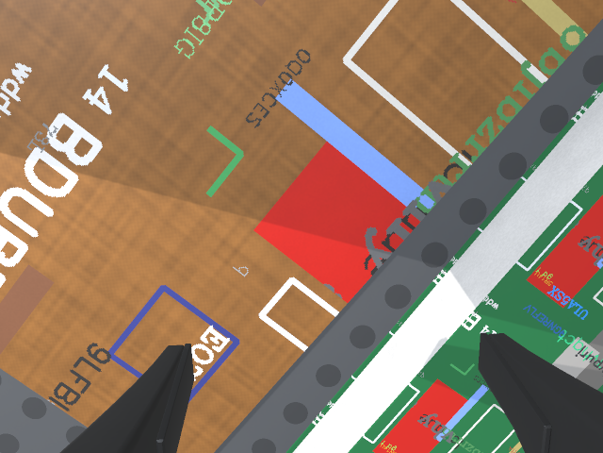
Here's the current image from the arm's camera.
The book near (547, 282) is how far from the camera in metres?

Close to 0.163 metres.

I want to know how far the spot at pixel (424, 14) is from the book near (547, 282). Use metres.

The distance is about 0.083 metres.

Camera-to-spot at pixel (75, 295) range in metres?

0.198 metres from the camera.

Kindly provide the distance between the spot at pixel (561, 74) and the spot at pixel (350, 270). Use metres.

Somewhere around 0.087 metres.

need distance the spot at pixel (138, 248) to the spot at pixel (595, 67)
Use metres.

0.151 metres or so.

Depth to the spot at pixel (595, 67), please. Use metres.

It's about 0.184 metres away.

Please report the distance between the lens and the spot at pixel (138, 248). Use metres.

Around 0.194 metres.

